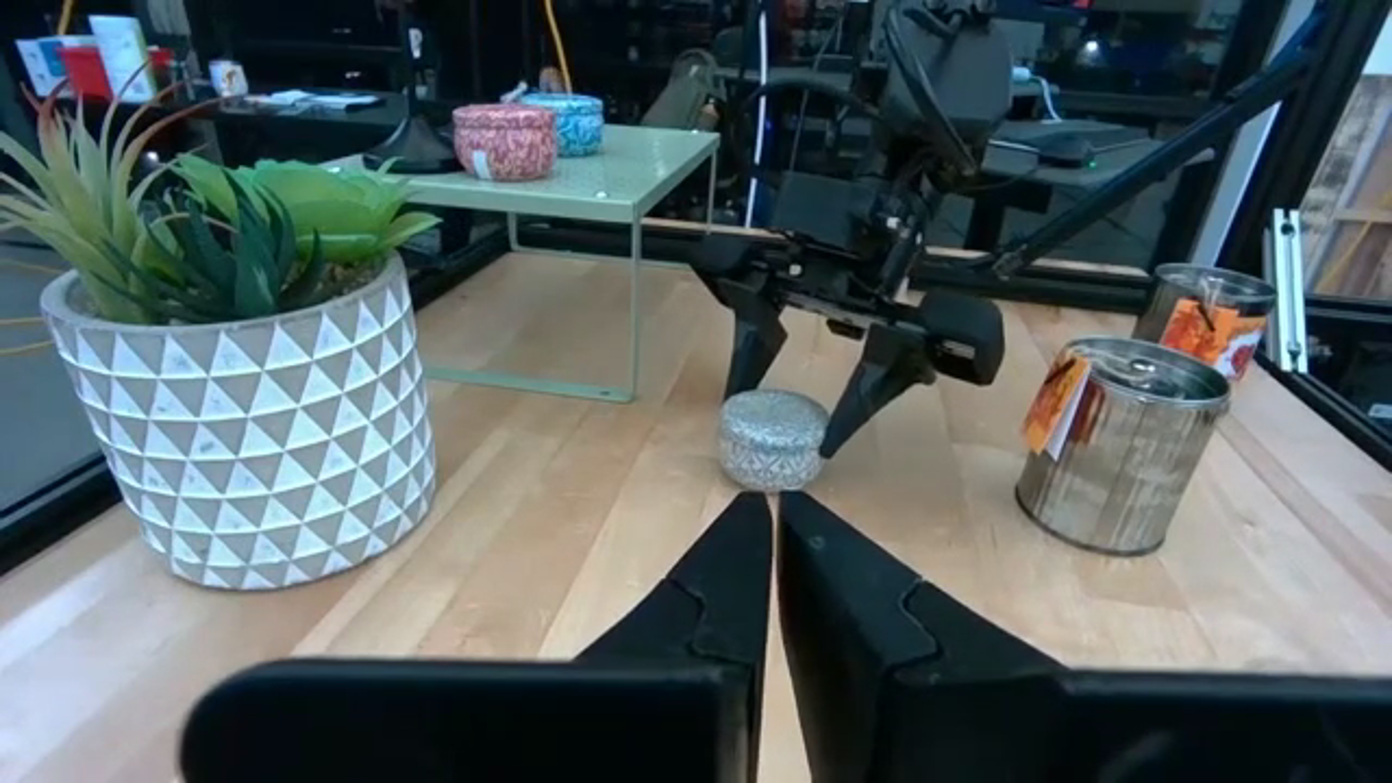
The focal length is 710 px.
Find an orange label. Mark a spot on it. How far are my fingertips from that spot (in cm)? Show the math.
Where the fingertips would meet: pixel (767, 522), depth ≈ 11.0 cm
Orange label: pixel (1210, 333), depth ≈ 45.9 cm
Ahead = object depth − fingertip depth = 45.9 − 11.0 = 34.9 cm
Right of the fingertips ≈ 32.4 cm
Down from the fingertips ≈ -6.2 cm
Distance = √(ahead² + right² + down²) = √(34.9² + 32.4² + (-6.2)²) = 48.0 cm
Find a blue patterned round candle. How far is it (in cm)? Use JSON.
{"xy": [577, 109], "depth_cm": 51.2}
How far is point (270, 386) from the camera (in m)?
0.260
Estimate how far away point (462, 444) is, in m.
0.412
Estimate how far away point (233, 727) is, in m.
0.036
